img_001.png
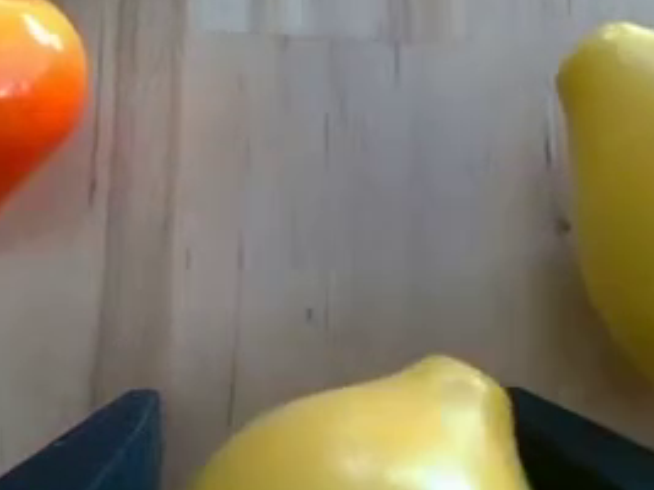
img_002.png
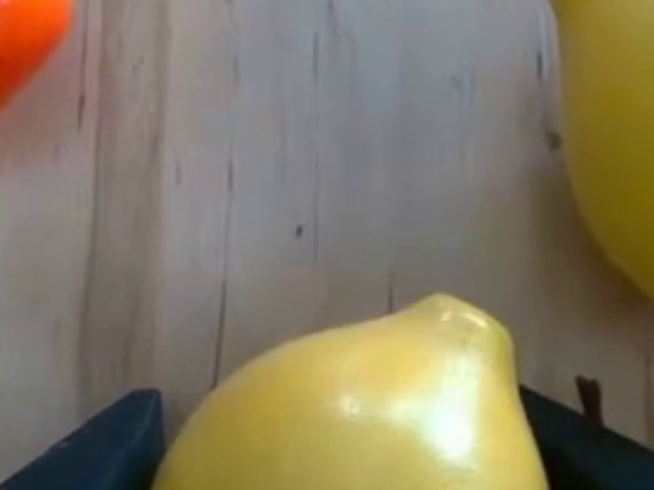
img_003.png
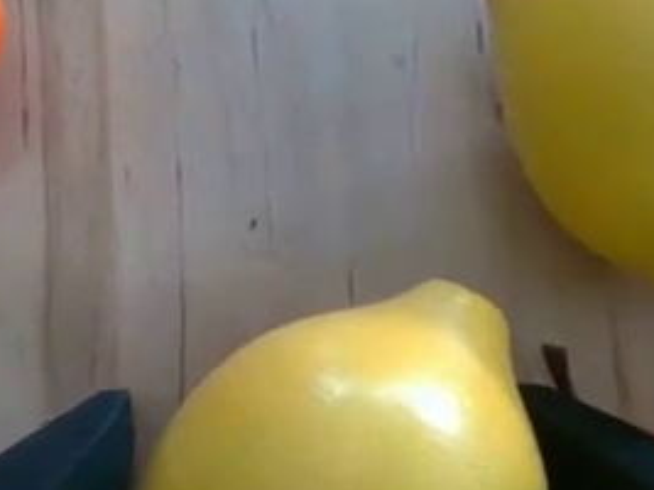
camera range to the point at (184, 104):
106 millimetres
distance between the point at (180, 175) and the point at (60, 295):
22 millimetres
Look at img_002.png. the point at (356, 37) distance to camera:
112 millimetres
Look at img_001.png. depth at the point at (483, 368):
113 millimetres
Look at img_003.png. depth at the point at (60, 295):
101 millimetres
